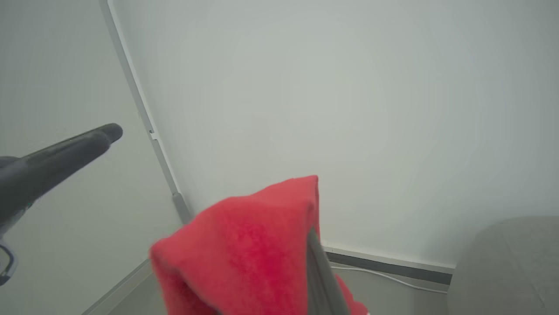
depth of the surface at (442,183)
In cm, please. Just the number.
50.9
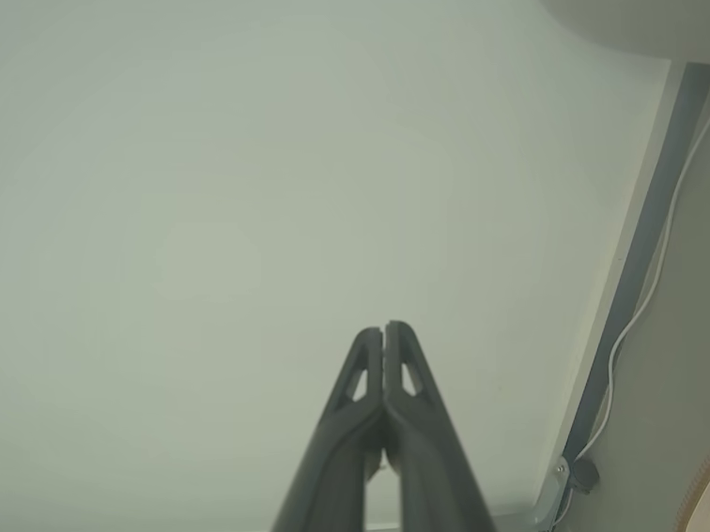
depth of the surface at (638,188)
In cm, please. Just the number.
67.4
